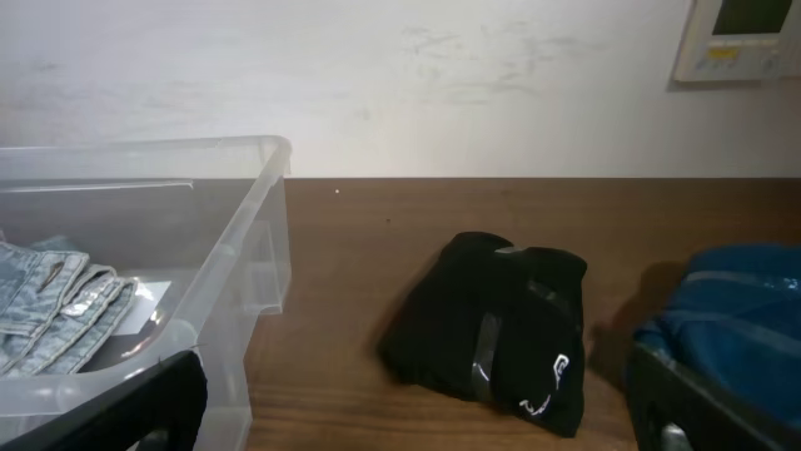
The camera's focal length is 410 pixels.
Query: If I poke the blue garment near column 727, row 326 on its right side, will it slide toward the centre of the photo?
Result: yes
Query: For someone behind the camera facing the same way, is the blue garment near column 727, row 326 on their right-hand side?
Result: yes
